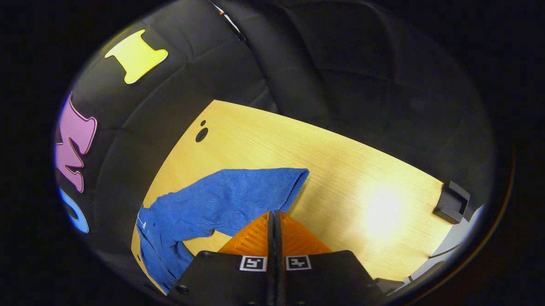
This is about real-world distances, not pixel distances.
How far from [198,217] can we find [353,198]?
0.268 metres

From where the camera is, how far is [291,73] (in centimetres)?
55.1

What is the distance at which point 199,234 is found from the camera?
218mm

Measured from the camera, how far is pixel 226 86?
538 millimetres

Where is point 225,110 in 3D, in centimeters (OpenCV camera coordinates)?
(-14.7, -15.2, 43.0)

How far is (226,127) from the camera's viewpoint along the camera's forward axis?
0.369 m

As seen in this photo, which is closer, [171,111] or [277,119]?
[277,119]

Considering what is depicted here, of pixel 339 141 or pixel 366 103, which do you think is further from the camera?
pixel 366 103

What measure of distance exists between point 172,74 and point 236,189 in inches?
18.37

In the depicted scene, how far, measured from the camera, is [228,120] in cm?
38.5

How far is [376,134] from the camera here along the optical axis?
1.893 ft

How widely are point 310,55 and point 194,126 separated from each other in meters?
0.531

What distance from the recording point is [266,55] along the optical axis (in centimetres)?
50.1

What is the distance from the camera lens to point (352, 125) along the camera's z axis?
2.109 feet

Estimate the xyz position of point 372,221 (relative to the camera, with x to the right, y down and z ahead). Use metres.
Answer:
(0.123, 0.093, 0.132)

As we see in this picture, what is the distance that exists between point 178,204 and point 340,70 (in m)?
0.690

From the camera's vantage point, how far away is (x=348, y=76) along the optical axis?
0.426 m

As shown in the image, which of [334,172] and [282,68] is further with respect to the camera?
[282,68]

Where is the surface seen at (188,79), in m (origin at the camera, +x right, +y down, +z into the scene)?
(-0.291, -0.297, 0.396)

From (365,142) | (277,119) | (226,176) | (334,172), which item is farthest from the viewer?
(365,142)

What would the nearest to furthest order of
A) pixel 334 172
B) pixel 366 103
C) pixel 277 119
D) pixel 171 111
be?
pixel 334 172 → pixel 277 119 → pixel 171 111 → pixel 366 103

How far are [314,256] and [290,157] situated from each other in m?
0.183

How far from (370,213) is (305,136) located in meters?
0.167
